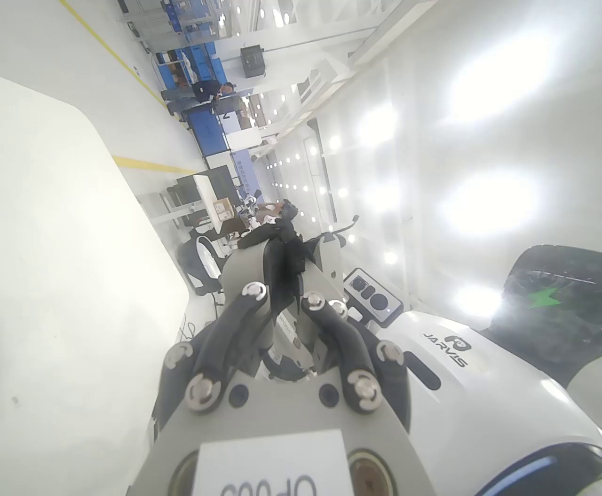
(1) I need to know which is nearer the camera, point (118, 452) or point (68, 244).
Solution: Point (118, 452)
(2) Distance of point (68, 244) relative to point (205, 117)? No need to be exact.
Solution: 6.7 metres
(3) Guess how far point (508, 74) is from the lens. No need to be exact.
Solution: 2.8 metres
(4) Depth reading at point (496, 82)? No need to be exact.
Solution: 3.0 metres
(5) If you stretched a string from point (334, 66) straight to point (496, 82), how long would it be? No need to be exact.
Solution: 3.4 metres
(6) Depth reading at point (334, 66)? No need to be exact.
Solution: 5.0 metres
